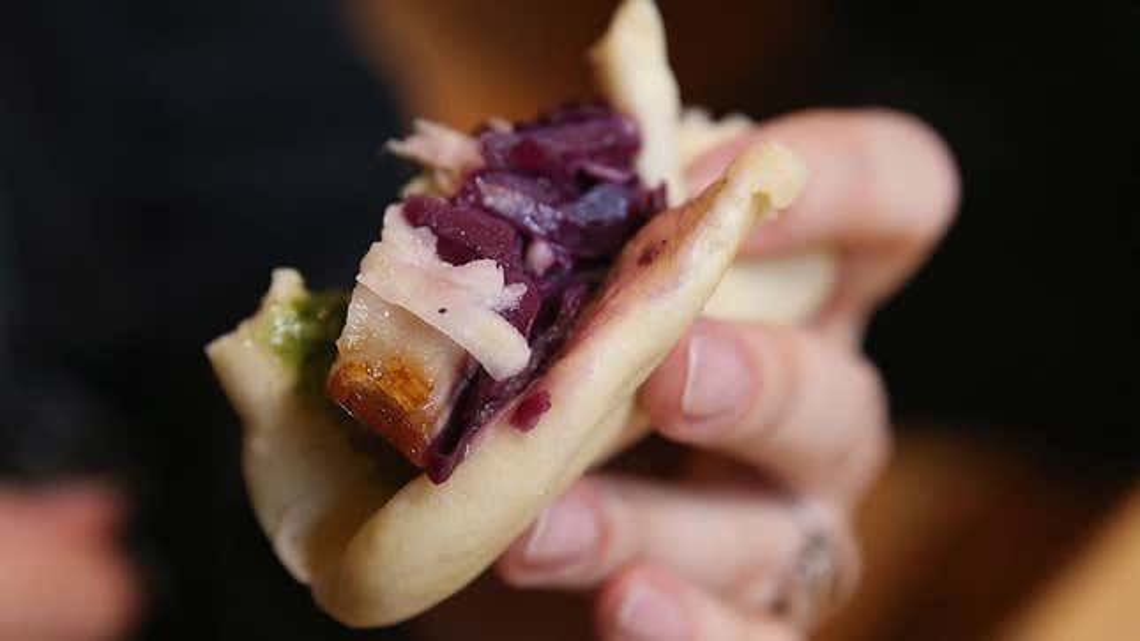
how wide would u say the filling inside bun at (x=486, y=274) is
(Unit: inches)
Just about 1.1 in.
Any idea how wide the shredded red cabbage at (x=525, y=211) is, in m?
My estimate is 0.029 m.
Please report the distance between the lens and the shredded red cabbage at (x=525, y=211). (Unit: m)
Roughly 0.262 m.
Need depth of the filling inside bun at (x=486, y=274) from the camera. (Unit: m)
About 0.246 m from the camera.
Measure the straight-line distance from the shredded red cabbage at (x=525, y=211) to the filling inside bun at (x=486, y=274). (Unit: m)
It comes to 0.019 m.
